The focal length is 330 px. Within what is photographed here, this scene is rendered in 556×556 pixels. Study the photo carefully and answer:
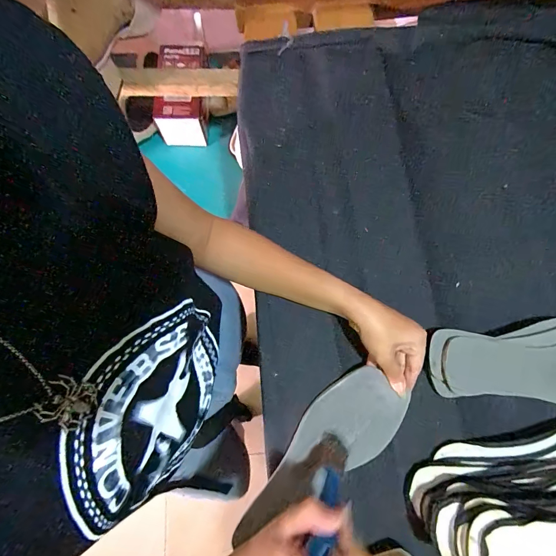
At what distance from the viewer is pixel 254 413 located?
1210 mm

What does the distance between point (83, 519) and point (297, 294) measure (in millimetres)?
250

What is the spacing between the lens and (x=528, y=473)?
0.351m

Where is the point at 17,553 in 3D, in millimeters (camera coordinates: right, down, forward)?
(-167, 177, 213)

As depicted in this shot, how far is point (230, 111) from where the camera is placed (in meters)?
0.746

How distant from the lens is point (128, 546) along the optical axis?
957 mm

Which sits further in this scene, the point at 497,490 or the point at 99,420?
the point at 497,490

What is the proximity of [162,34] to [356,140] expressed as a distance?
1.896 feet

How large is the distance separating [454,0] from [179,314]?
620mm

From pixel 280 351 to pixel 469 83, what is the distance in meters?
0.443

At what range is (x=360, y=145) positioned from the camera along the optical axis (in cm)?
54.4

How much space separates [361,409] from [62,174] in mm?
361

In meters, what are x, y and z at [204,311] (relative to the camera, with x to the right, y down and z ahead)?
(-0.071, 0.032, 0.318)

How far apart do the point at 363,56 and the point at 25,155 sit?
463 millimetres

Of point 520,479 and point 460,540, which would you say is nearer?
point 460,540

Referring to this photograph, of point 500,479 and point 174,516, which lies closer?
point 500,479

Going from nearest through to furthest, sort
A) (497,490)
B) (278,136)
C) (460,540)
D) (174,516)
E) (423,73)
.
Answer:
1. (460,540)
2. (497,490)
3. (423,73)
4. (278,136)
5. (174,516)

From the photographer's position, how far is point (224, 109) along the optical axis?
732 mm

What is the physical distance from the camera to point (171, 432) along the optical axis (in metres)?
0.295

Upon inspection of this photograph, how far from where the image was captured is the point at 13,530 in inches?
8.61

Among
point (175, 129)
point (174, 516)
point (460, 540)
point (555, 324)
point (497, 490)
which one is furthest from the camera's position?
point (174, 516)

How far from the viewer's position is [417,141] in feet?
1.655

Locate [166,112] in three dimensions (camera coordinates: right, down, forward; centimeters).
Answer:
(-21.9, -32.5, 65.1)
